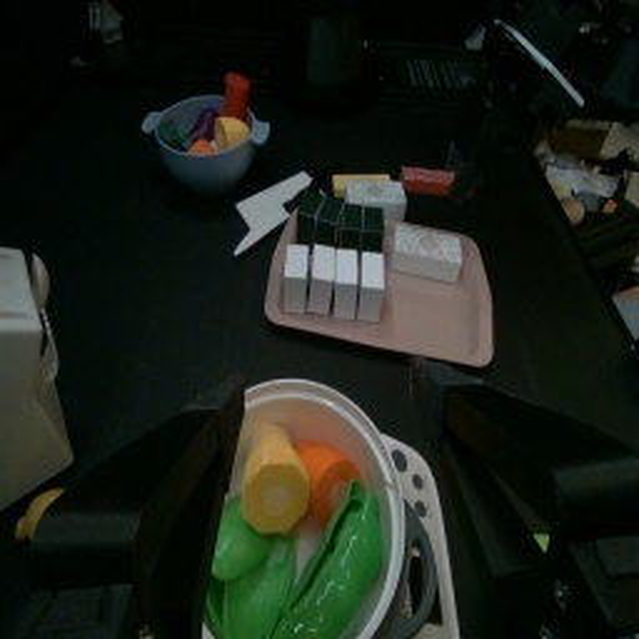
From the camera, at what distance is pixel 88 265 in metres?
0.431

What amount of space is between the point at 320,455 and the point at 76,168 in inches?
19.10

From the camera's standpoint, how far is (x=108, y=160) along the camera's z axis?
1.764 feet

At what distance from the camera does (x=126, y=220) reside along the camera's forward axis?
473 mm

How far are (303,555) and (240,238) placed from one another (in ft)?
0.983

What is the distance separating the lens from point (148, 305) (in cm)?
40.3

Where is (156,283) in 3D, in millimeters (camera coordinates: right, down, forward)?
(-177, -32, 420)

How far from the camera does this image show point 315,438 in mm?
264

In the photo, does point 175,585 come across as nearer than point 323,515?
Yes

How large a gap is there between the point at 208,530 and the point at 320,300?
309 mm

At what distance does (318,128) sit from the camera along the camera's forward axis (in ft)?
1.997

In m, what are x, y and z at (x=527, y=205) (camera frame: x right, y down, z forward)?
(0.281, -0.119, 0.528)

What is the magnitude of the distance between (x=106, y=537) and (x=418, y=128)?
2.130 feet

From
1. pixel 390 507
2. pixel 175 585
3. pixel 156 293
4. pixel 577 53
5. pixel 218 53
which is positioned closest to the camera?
pixel 175 585

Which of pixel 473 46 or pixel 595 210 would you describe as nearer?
pixel 595 210

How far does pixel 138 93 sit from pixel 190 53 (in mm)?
139

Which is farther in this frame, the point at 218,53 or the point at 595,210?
the point at 218,53

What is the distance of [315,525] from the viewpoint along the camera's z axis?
25.1 centimetres

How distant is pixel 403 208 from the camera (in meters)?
0.469

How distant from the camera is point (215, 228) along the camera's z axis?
47.2cm

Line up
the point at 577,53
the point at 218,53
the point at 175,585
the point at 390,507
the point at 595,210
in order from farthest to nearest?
the point at 218,53
the point at 595,210
the point at 577,53
the point at 390,507
the point at 175,585

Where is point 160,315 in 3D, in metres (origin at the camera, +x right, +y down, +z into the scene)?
(-0.162, -0.005, 0.396)

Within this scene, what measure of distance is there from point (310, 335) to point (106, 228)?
27.5cm
